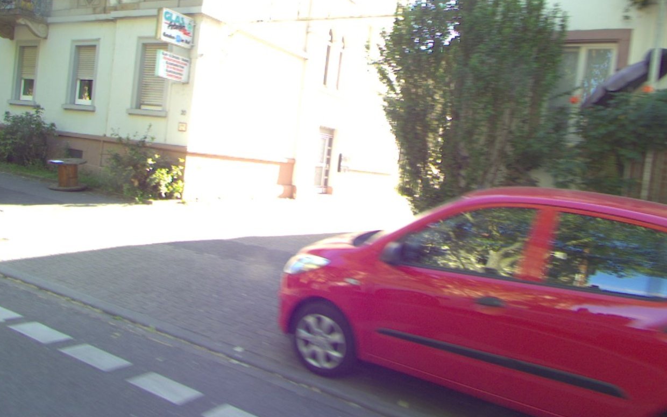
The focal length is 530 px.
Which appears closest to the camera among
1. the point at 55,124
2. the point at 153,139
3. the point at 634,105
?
the point at 634,105

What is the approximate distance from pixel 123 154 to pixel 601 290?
1305cm

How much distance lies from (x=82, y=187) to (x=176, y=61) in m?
3.88

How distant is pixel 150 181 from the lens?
11898mm

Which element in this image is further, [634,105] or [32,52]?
[32,52]

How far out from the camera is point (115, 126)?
1409cm

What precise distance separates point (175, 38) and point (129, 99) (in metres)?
2.63

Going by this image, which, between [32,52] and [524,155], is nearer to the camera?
[524,155]

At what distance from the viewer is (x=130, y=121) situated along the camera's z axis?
45.3 ft

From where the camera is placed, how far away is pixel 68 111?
599 inches

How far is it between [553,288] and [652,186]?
495cm

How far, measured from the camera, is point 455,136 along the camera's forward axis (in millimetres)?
8027

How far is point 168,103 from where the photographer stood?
13.1 m

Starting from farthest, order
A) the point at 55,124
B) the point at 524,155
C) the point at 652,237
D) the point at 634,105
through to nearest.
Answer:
the point at 55,124 > the point at 524,155 > the point at 634,105 > the point at 652,237

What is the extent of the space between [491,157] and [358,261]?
5.63 meters

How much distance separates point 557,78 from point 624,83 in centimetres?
83

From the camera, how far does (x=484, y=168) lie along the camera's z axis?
26.4 ft

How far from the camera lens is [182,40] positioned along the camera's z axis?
12.4 metres

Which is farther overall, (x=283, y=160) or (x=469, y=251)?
(x=283, y=160)

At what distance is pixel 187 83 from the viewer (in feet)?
42.0

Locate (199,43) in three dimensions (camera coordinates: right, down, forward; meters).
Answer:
(-3.31, -3.91, 12.68)

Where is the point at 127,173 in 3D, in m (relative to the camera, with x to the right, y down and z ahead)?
(-4.91, -0.80, 12.26)

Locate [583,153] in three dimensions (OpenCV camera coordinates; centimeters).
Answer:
(402, -88, 885)
